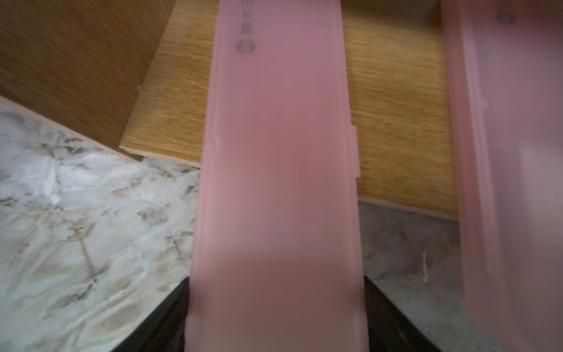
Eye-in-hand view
In gripper coordinates, the vertical delta from the gripper's pointing axis to the translucent pink pencil case near [503, 35] is 103 mm up.
To reach the translucent pink pencil case near [503, 35], the hand has to go right.
The distance between the lens and the translucent pink pencil case near [503, 35] is 108 mm.
